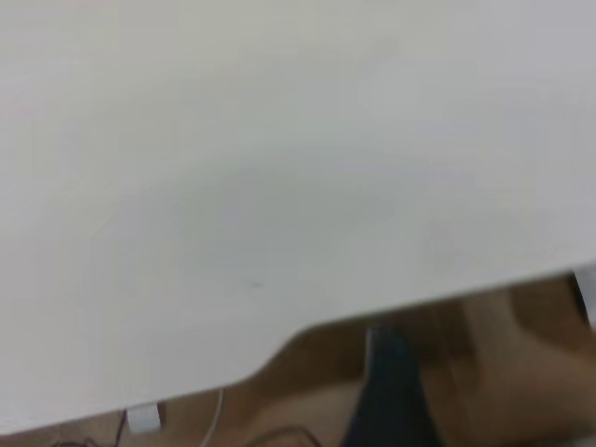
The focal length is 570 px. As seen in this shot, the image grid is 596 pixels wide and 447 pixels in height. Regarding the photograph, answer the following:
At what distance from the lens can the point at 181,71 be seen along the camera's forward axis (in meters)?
0.421

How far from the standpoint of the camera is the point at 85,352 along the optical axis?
1.178 ft

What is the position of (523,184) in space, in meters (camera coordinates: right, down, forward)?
(0.151, -0.031, 0.395)

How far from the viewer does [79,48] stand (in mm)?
426

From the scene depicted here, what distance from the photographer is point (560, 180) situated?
396mm

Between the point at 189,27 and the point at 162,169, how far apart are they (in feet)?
0.377

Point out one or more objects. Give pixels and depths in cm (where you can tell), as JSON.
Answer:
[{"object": "brown floor", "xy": [503, 364]}, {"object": "small white box", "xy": [142, 419], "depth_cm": 35.8}, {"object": "white cable", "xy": [217, 413]}]

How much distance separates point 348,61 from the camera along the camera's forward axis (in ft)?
1.402

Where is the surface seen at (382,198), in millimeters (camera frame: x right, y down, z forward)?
(54, -21, 393)

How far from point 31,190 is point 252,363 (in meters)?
0.194

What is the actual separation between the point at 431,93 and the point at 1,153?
1.013 feet

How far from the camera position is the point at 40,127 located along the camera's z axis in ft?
1.342

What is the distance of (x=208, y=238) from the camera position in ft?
1.260

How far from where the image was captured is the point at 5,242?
1.255ft

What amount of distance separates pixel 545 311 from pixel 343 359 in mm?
136
